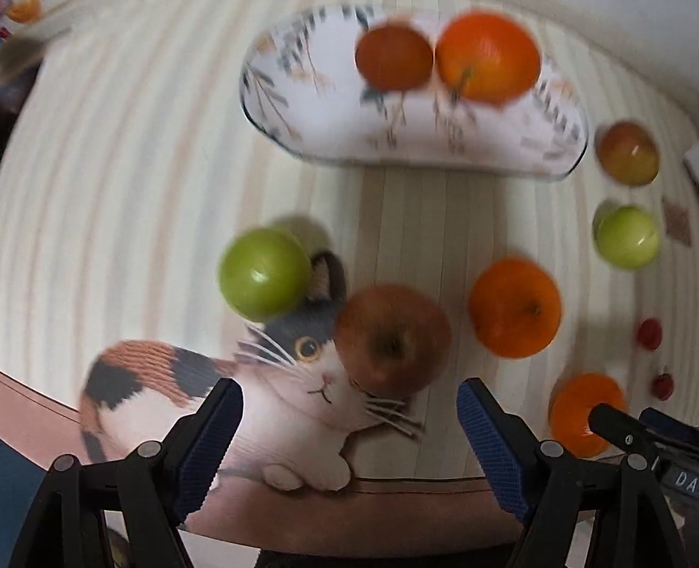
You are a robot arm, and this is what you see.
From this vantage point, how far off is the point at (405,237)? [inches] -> 8.5 in
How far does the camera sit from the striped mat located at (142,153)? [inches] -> 8.5 in
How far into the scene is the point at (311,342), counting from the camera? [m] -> 0.208 m
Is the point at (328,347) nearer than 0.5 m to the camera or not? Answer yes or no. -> Yes
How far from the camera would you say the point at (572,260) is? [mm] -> 221 mm
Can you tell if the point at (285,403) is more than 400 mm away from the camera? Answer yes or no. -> No
